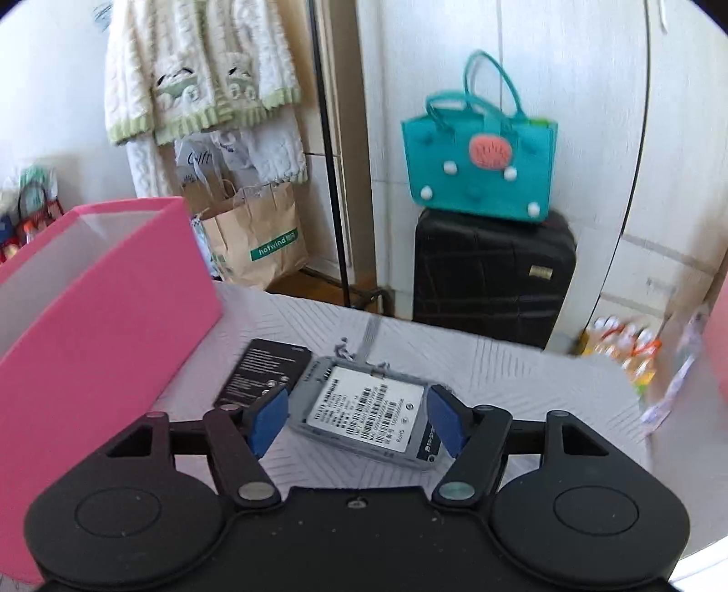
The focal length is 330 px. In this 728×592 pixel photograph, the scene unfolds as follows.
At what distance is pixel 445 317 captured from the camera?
800 mm

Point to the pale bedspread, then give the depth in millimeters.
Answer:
[523,378], 210 millimeters

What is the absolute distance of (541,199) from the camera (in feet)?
1.89

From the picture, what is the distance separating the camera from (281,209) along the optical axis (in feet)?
3.56

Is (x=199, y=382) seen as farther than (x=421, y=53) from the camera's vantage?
No

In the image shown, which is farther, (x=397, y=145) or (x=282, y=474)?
(x=397, y=145)

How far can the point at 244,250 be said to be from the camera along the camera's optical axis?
3.416 ft

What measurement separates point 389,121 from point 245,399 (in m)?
0.83

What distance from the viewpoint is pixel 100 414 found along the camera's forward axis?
165mm

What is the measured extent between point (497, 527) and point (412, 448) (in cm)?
13.9

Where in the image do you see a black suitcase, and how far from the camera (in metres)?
(494,278), 0.678 metres

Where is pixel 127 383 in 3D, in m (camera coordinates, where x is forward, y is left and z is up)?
(0.184, 0.152, -0.042)

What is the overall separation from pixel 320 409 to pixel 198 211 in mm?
1331

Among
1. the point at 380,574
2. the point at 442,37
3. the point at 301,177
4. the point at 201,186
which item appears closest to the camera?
the point at 380,574

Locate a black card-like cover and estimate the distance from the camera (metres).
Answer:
[264,371], 0.227 metres

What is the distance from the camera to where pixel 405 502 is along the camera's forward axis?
0.05m

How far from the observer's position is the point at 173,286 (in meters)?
0.21

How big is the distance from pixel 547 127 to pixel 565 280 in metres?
0.31

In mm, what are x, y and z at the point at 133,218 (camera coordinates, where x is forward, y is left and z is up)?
(240, 194, 88)

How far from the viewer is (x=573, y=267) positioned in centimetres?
58.8
